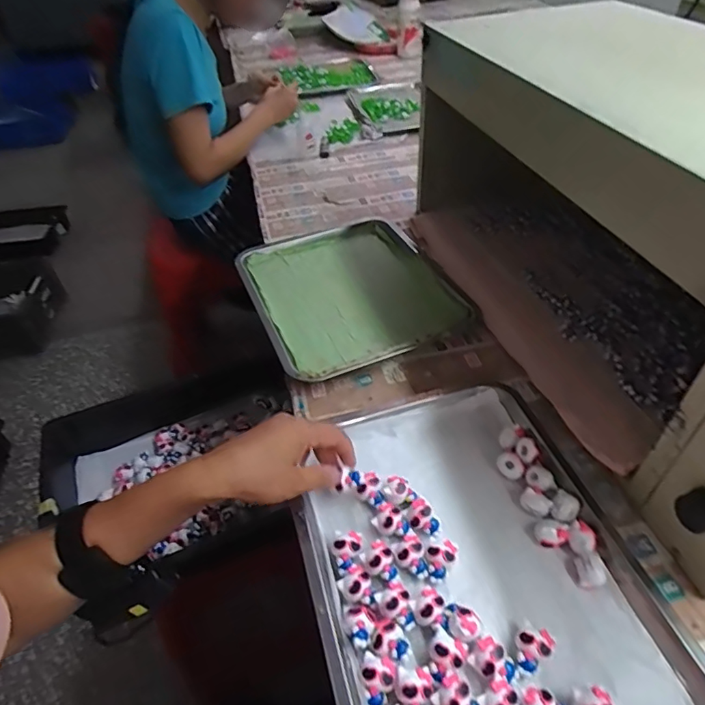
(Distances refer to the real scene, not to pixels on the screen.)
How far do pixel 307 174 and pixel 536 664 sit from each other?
919 mm

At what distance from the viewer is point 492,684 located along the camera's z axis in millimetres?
350

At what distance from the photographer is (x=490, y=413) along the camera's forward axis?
525 mm

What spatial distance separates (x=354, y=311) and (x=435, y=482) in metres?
0.27

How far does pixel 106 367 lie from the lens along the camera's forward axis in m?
1.65

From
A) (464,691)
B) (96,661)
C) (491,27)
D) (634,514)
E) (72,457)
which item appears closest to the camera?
(464,691)

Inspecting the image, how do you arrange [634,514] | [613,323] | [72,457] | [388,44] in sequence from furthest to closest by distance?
[388,44], [72,457], [613,323], [634,514]

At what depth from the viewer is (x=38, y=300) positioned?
165.8cm

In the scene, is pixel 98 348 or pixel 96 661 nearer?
pixel 96 661

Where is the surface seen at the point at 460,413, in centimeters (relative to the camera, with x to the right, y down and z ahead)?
(11.4, 6.5, 53.0)

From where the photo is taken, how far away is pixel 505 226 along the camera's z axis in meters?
0.78

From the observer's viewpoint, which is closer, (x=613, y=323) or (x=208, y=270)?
(x=613, y=323)

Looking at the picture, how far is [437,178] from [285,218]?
0.28 meters

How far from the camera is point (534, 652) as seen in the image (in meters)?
0.36

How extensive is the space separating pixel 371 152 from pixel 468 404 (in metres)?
0.73

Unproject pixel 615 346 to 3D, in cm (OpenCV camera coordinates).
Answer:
(30.2, -0.7, 57.7)

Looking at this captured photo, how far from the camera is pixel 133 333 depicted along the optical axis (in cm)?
180.7

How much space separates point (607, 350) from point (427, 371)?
0.20 m

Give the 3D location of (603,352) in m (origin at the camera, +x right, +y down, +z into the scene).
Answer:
(0.287, 0.000, 0.574)

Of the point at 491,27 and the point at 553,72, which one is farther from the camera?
the point at 491,27

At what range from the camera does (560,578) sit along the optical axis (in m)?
0.41

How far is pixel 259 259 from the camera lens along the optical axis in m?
0.77

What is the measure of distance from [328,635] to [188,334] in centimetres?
140.6
